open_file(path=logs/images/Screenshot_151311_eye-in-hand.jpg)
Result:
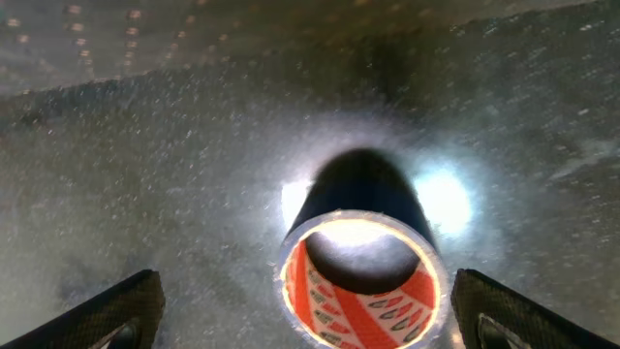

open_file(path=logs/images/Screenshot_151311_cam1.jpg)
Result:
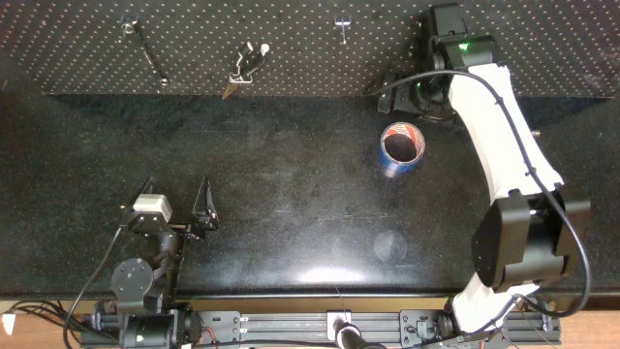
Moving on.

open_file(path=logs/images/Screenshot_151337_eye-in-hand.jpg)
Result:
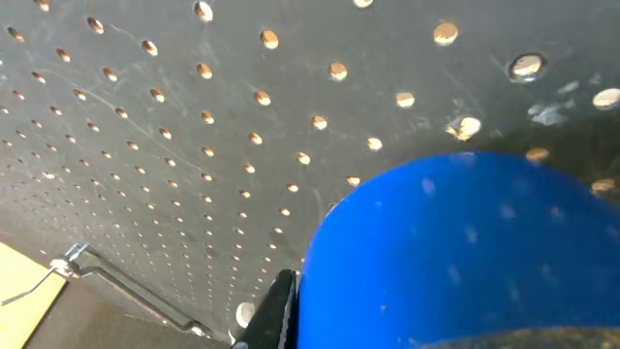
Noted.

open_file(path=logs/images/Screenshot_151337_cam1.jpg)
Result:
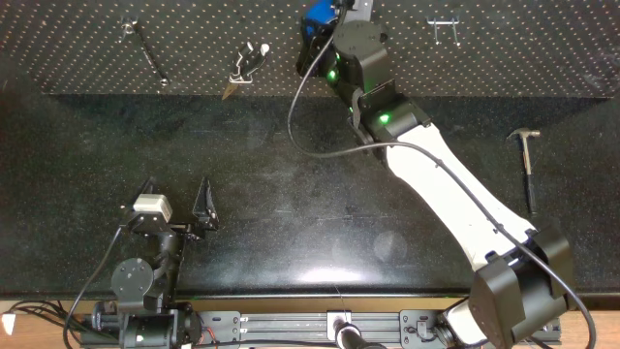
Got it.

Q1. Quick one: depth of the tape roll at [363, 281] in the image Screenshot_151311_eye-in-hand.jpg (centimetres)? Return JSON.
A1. {"value_cm": 19.7}

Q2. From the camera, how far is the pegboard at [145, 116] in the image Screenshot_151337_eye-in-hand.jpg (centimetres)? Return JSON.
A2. {"value_cm": 14.9}

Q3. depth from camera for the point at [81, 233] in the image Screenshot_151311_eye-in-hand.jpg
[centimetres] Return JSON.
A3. {"value_cm": 26.8}

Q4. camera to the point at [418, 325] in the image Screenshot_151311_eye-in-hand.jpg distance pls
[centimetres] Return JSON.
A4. {"value_cm": 15.8}

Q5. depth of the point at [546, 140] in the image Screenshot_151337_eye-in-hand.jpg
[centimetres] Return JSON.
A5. {"value_cm": 9.0}

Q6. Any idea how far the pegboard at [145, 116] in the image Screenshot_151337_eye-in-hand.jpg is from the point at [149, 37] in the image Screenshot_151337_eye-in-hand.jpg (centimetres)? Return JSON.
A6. {"value_cm": 4.7}

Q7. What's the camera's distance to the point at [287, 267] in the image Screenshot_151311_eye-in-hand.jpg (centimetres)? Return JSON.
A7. {"value_cm": 16.2}

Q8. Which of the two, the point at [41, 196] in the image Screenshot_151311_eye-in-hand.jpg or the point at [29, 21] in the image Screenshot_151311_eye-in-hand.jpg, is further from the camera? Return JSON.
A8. {"value": "point at [41, 196] in the image Screenshot_151311_eye-in-hand.jpg"}

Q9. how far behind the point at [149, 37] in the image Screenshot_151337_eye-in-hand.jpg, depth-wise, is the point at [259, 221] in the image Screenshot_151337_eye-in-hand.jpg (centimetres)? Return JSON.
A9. {"value_cm": 7.2}

